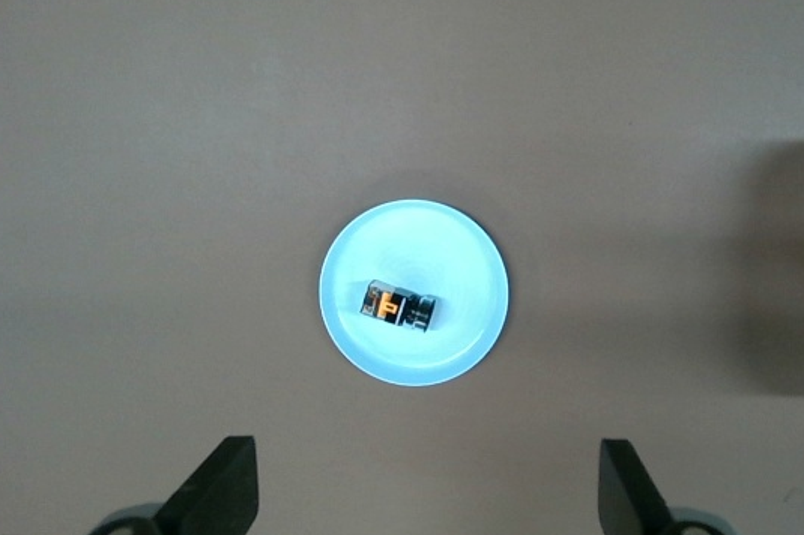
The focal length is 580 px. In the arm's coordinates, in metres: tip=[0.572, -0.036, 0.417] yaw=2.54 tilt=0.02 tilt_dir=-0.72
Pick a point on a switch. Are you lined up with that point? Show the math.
Switch: pixel (397, 308)
Going straight down, the gripper lands at: (463, 278)
Error right in the picture ≈ -0.063 m
Error up in the picture ≈ -0.024 m
Picture right, in the arm's axes = (cos(yaw), sin(yaw)) = (cos(2.54), sin(2.54)) = (-0.824, 0.566)
Picture up, in the arm's axes = (-sin(yaw), cos(yaw)) = (-0.566, -0.824)
Move = error right * picture right + error up * picture up = -0.063 * (-0.824, 0.566) + (-0.024) * (-0.566, -0.824) = (0.065, -0.016) m
Goal = tip + move = (0.572, -0.036) + (0.065, -0.016) = (0.637, -0.052) m
Distance to move = sqrt(0.065^2 + (-0.016)^2) = 0.067 m
Lined up (within 0.02 m)? 0.067 >= 0.02, so no
